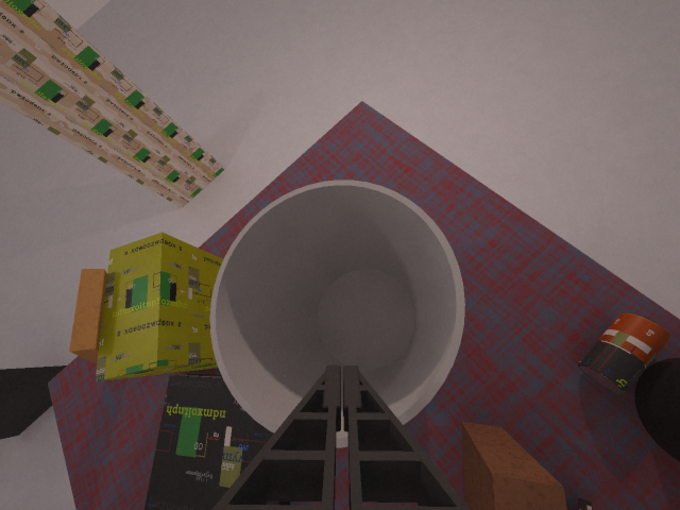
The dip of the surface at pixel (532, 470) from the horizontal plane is 90°.
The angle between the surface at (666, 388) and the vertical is 1°.
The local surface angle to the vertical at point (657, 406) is 1°.
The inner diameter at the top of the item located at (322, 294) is 16 centimeters.
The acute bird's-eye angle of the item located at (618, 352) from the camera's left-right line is 45°.
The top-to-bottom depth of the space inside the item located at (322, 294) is 15 centimeters.
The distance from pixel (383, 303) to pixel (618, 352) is 20 centimeters.
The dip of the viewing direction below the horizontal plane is 67°.
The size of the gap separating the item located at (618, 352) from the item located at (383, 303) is 13 centimeters.
